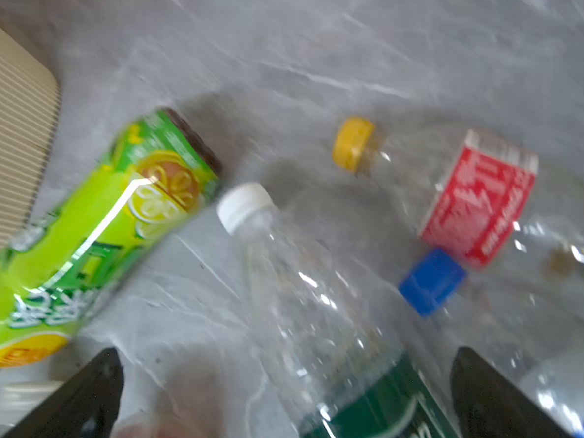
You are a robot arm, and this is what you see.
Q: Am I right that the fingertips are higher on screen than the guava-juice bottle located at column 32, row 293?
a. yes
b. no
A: b
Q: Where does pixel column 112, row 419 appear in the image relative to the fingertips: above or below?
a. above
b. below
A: b
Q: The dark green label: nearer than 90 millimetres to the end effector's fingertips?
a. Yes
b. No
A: a
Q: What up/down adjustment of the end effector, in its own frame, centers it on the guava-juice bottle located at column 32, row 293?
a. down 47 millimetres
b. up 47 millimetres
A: a
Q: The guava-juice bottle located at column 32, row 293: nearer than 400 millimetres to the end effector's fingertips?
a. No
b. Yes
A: b
